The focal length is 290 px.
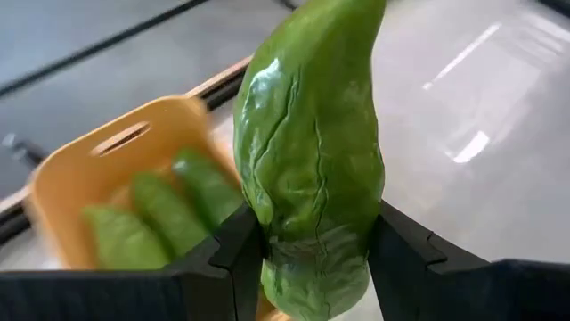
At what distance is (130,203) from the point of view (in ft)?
0.851

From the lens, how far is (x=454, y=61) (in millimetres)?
410

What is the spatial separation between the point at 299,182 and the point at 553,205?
1.230 feet

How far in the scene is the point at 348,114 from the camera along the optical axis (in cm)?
7.3

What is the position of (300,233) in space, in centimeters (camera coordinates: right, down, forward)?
(0.4, 1.9, 8.0)

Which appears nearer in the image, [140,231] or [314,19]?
[314,19]

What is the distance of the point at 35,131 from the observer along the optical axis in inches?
50.72

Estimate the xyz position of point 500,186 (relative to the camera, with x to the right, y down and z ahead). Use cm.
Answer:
(24.0, 2.7, 32.0)

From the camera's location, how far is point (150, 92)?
1.418m

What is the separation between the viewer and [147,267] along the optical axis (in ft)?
0.645

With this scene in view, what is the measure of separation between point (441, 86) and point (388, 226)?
0.373m

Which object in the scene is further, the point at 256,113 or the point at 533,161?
the point at 533,161

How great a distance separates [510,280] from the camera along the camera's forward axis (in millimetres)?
42

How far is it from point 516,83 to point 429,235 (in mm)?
446

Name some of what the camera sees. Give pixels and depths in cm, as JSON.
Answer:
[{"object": "green cucumber", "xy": [311, 152], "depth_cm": 7.4}]

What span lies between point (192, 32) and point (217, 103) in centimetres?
150.7

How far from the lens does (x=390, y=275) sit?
80mm
